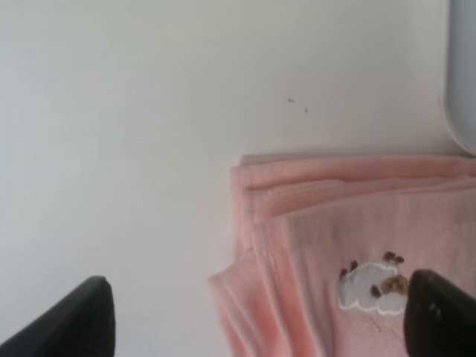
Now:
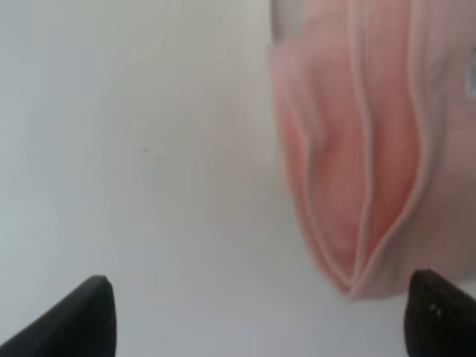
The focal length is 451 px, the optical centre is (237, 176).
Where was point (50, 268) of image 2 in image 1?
[187, 217]
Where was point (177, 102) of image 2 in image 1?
[325, 56]
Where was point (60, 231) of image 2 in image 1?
[199, 182]
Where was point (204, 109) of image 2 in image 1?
[355, 65]
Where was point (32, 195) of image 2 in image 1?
[176, 144]
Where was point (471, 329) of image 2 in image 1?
on the gripper
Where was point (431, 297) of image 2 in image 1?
on the gripper
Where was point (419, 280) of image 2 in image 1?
on the gripper
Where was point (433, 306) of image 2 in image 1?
on the gripper
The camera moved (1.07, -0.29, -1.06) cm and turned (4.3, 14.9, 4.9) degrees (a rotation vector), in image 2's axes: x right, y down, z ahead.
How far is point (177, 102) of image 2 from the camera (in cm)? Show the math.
Same point in image 1: (325, 56)
Lens distortion: small
Without the rotation = (325, 56) rotated by (-4.3, -14.9, -4.9) degrees = (197, 91)
Shift in x = 197 - 177 = 20 px
Pixels from centre = 197 - 237 = -40 px
Depth = (focal length × move right - pixels from centre × move ahead) / shift = (451 × 1.07 - (-40) × (-1.06)) / 20 = (482.57 - 42.4) / 20 = 440.17 / 20 = 22.0 cm
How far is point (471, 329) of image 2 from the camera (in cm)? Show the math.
Same point in image 1: it moves with the camera, so can't triangulate
Estimated depth ≈ 8.3 cm
